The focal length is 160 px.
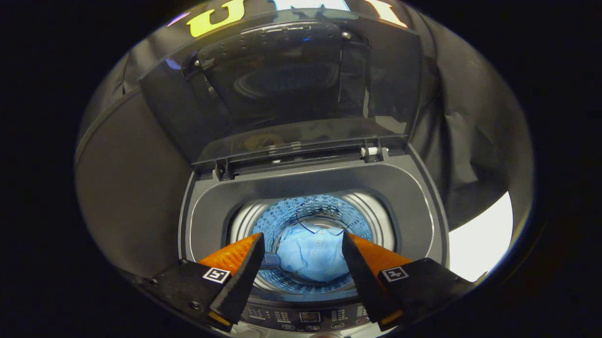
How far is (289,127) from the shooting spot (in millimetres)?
189

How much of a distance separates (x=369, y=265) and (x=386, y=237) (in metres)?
0.148

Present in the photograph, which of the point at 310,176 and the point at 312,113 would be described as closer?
the point at 312,113

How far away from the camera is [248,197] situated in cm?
24.1

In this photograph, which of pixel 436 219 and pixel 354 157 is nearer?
pixel 436 219

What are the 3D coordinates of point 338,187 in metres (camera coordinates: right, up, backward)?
(0.054, -0.031, -0.225)

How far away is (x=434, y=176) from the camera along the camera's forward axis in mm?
658

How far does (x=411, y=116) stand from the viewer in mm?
158

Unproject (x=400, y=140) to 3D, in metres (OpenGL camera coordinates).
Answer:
(0.138, 0.047, -0.186)

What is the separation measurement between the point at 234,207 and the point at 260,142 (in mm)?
141

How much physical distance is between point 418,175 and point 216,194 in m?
0.294

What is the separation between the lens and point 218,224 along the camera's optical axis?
228 mm

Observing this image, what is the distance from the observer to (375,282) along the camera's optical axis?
0.190 feet

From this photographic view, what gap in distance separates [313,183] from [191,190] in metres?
0.202

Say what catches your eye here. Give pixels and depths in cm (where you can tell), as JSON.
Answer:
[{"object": "washing machine", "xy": [427, 207], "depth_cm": 13.7}, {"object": "lid", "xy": [282, 82], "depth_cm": 14.7}, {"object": "control panel", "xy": [306, 317]}, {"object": "drum", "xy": [282, 216]}, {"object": "light blue shirt", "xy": [309, 258]}]

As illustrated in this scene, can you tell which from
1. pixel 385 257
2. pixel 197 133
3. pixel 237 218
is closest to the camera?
pixel 385 257

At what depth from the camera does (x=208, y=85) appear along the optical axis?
13.9cm

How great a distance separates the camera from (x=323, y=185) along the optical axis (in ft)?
0.722
